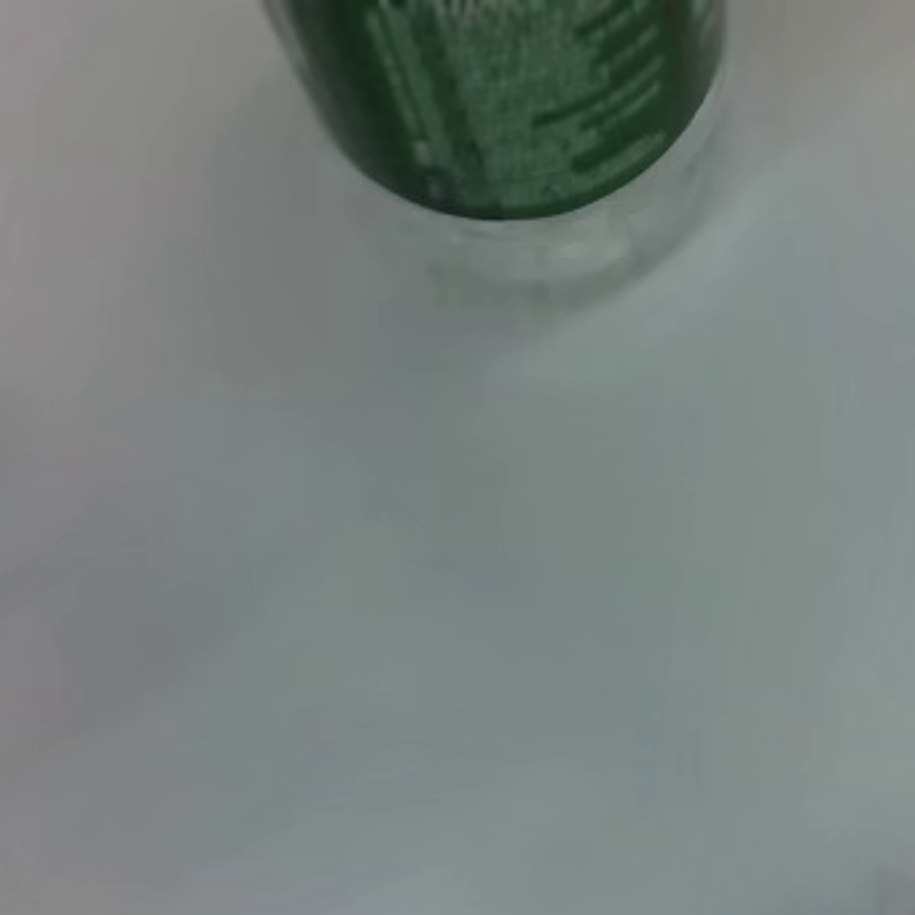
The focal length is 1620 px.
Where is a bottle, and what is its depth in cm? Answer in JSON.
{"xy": [532, 135], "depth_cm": 19.9}
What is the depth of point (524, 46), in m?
0.182
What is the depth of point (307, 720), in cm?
23.5
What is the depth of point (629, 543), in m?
0.238
